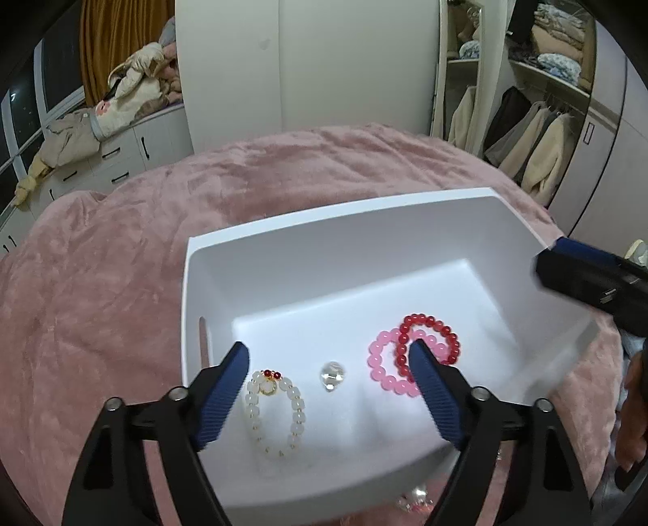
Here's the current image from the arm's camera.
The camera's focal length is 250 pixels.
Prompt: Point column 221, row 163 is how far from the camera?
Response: 39.4 centimetres

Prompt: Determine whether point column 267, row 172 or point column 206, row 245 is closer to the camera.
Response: point column 206, row 245

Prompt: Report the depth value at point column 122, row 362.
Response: 17.2 centimetres

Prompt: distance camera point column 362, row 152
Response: 41.0 centimetres

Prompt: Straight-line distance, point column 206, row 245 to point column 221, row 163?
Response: 32.4 centimetres

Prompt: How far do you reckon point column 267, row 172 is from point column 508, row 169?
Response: 161.0 centimetres

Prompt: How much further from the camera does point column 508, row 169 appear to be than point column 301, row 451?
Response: 101.4 centimetres

